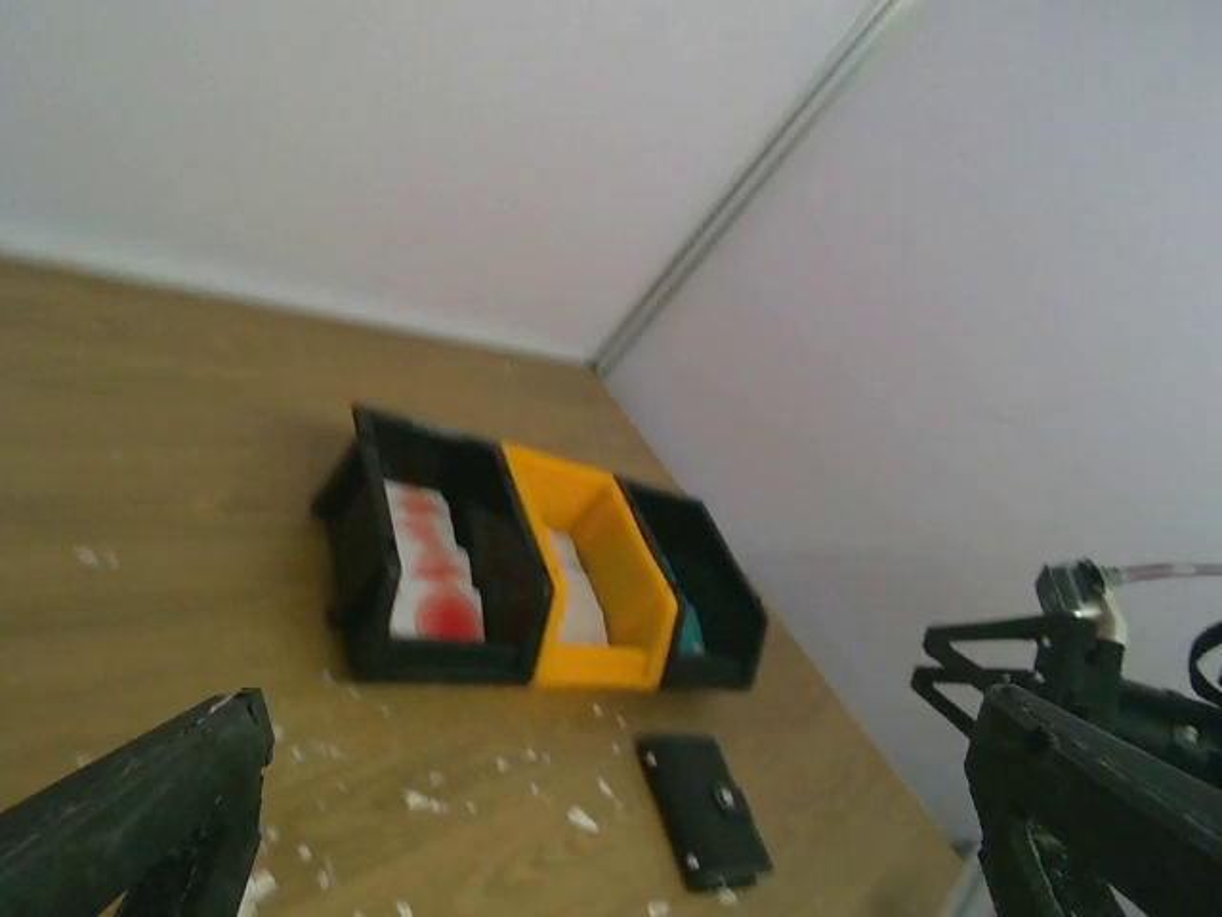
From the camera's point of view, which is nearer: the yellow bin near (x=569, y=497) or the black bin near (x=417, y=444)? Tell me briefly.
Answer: The black bin.
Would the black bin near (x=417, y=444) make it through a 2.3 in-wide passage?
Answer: No.
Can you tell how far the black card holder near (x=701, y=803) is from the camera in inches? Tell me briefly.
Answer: That's 20.8 in.
